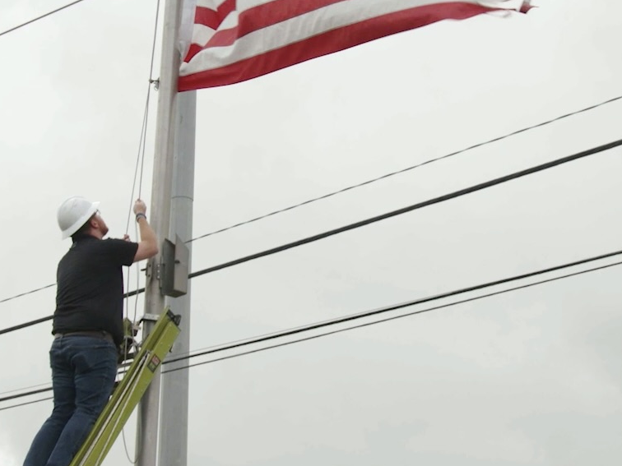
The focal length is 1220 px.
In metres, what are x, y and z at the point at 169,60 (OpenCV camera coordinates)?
(-0.93, -1.14, 8.00)

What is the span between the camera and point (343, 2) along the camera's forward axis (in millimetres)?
7979

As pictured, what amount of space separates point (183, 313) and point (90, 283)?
1.61 metres

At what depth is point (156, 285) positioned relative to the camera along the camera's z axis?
751 cm

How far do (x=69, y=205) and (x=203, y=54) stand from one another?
1448mm

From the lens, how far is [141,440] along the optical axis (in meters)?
7.02

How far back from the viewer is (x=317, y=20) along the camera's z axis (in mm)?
7955

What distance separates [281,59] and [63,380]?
2.53 metres

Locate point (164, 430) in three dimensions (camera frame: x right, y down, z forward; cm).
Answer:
(-104, 139, 866)

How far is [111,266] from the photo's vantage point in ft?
23.2

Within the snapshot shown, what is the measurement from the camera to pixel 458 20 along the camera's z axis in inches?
314

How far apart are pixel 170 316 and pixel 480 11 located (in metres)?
2.86

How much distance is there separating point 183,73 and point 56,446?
2.70 metres

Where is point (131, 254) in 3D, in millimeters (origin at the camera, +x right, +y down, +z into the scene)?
(-1049, 123, 7133)

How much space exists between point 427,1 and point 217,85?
1499mm

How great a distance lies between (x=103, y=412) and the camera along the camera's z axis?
6.74 m

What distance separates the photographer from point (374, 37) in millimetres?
7952

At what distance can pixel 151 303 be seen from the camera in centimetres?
744
